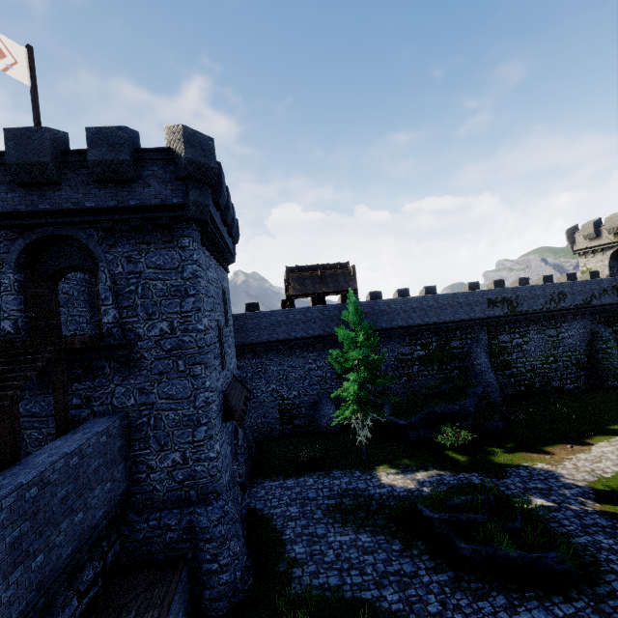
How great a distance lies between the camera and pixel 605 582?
31.3 ft

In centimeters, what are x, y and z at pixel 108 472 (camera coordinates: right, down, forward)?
(-642, 524, 990)

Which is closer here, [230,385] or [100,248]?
[100,248]

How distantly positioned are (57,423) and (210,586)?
7.50 meters

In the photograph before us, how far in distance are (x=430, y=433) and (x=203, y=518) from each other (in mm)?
15692

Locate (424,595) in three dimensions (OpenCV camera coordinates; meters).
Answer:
(3.78, 9.38, 10.12)

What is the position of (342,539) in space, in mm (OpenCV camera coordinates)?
(1405, 9712, 13031)

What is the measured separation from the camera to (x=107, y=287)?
37.2 ft

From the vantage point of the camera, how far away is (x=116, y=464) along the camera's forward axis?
10406mm

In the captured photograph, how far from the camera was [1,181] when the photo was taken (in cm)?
1069

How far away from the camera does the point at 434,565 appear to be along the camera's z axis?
11.2m

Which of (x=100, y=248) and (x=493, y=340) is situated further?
(x=493, y=340)

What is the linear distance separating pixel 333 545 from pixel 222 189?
15921mm

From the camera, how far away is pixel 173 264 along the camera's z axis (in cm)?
1184

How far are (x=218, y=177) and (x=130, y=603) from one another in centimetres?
1561

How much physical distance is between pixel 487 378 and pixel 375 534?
1948cm

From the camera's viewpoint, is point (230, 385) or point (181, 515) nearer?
point (181, 515)

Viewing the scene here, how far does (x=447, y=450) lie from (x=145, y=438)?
17.3 meters

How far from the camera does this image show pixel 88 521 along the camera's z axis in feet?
28.3

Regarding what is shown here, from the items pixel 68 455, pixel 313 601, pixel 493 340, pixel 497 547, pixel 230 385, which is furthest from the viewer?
pixel 493 340

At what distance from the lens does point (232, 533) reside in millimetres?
11359

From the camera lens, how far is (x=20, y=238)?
1109 cm

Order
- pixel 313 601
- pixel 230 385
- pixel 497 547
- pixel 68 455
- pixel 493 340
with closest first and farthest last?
pixel 68 455 → pixel 313 601 → pixel 497 547 → pixel 230 385 → pixel 493 340
